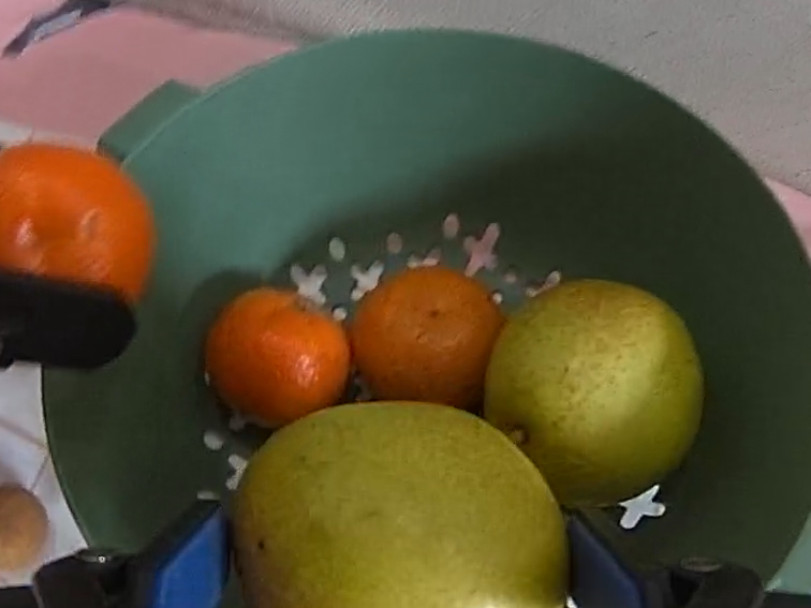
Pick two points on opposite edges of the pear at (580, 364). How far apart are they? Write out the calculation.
Physical size: about 5.9 cm
Endpoints: (528, 305), (673, 469)
Size in pixels = sqrt((673 - 528)^2 + (469 - 305)^2) = 219 px
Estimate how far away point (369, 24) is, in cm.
35.9
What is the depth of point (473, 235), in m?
0.284
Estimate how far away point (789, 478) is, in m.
0.168
